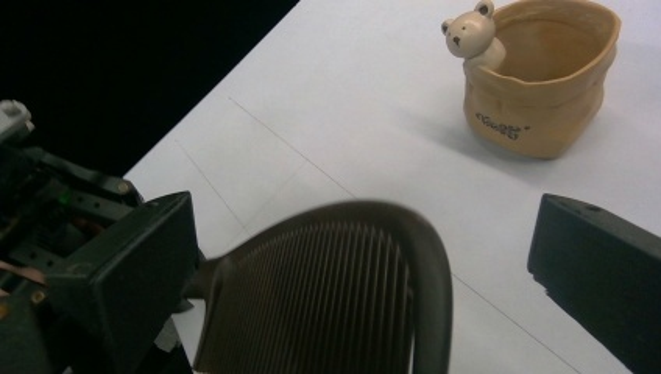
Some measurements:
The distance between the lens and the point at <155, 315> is 2.8 in.
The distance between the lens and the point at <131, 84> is 39.0 in.
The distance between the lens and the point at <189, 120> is 19.0 in.
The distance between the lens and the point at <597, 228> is 2.9 in.
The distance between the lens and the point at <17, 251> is 6.8 in.
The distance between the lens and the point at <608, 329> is 2.8 in.
